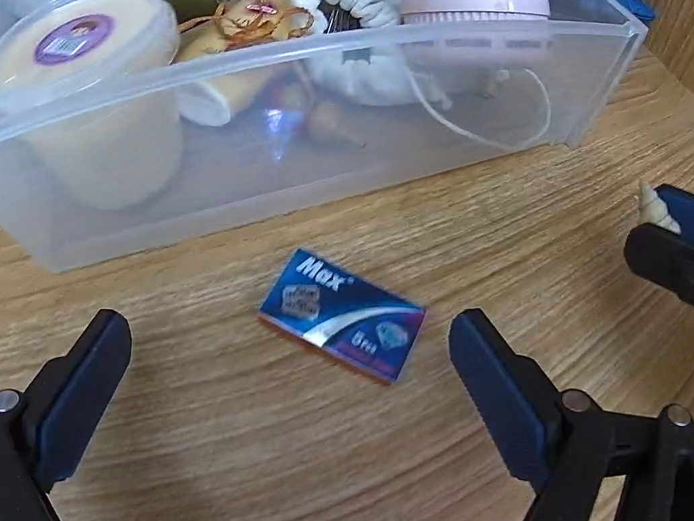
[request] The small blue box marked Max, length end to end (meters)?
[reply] 0.048 metres.
